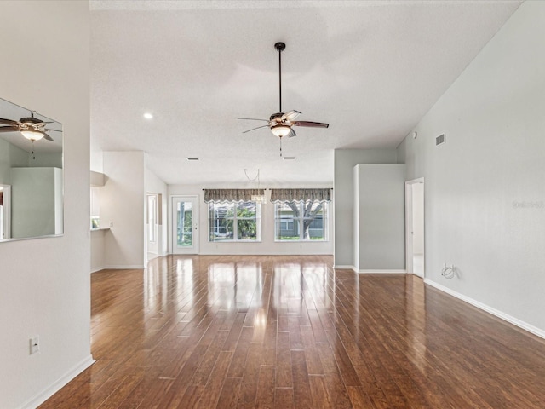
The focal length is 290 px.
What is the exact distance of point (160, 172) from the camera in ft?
27.2

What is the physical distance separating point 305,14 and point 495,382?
12.7 ft

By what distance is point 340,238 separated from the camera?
6.76 metres

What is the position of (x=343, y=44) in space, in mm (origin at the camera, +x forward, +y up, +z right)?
(3695, 2030, 904)

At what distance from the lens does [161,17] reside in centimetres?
328

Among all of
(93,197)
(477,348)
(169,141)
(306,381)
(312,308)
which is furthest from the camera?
(93,197)

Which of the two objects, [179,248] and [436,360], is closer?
[436,360]

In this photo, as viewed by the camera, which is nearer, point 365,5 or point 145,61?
point 365,5

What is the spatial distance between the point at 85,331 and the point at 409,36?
4.73 meters

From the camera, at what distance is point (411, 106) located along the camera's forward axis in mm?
5156

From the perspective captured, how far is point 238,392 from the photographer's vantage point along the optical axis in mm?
2086

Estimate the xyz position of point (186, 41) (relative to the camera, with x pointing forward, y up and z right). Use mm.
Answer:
(3580, 2009, -1054)

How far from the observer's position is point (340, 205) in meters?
6.75

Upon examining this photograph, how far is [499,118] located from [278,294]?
3.86 meters

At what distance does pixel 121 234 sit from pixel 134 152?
6.47 feet

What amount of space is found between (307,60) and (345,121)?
6.20 ft

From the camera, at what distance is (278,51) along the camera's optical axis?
12.2 feet

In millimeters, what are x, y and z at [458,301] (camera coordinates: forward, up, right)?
(4262, -1417, 2728)

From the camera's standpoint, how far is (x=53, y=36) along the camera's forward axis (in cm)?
217

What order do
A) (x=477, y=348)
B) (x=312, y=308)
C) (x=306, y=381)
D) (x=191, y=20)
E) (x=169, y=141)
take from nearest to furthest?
(x=306, y=381) < (x=477, y=348) < (x=191, y=20) < (x=312, y=308) < (x=169, y=141)

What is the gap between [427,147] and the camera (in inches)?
214

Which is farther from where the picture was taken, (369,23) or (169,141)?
(169,141)

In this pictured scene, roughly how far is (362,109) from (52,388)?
5.35m
